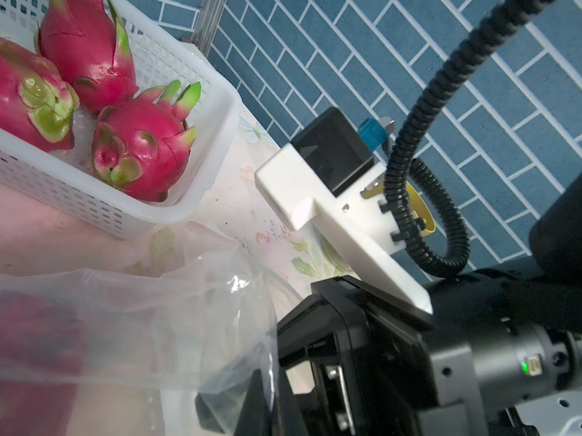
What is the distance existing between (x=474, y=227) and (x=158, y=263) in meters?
0.536

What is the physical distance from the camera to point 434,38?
1.394ft

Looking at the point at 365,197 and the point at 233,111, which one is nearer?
the point at 365,197

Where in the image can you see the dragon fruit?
(2, 339)

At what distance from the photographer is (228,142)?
0.897 ft

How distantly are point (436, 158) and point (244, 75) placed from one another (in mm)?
456

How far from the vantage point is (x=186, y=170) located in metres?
0.274

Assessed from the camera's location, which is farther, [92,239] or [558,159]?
[558,159]

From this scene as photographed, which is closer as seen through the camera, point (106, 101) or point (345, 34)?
point (106, 101)

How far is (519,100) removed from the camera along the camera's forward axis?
40.5cm

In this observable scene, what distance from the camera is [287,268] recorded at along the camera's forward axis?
0.377m

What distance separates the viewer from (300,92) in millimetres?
554

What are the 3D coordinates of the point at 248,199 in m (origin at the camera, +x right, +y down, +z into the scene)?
(-0.073, -0.027, 0.405)

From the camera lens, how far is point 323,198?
103 millimetres

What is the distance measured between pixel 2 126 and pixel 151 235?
5.61 inches

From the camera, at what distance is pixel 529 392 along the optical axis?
0.095 meters

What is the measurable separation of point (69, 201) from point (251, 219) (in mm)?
229

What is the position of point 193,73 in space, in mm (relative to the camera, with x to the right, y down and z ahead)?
(-131, -178, 322)
